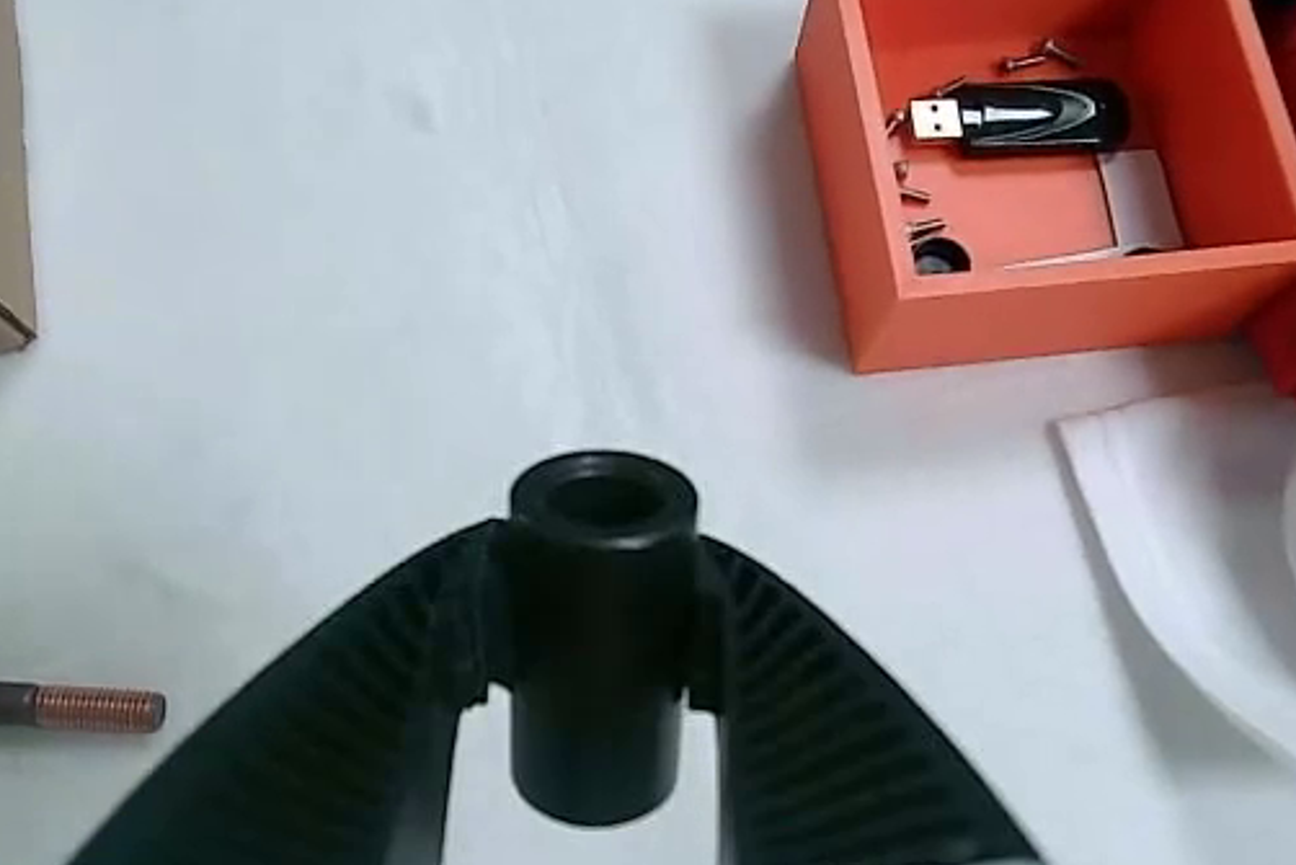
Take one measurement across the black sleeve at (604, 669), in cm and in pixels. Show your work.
Actual size ≈ 4.3 cm
Edge pixels: (601, 825), (609, 453)
Size in the image = √((609 − 601)² + (825 − 453)²) = 372 px
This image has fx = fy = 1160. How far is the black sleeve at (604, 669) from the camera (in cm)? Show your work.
Depth = focal length × actual size ÷ size in the image = 1160 × 4.3 ÷ 372 = 13.4 cm
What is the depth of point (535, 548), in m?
0.119
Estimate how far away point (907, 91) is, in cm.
32.9
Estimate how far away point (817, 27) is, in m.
0.309
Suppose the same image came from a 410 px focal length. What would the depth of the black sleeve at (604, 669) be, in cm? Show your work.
Depth = focal length × actual size ÷ size in the image = 410 × 4.3 ÷ 372 = 4.7 cm
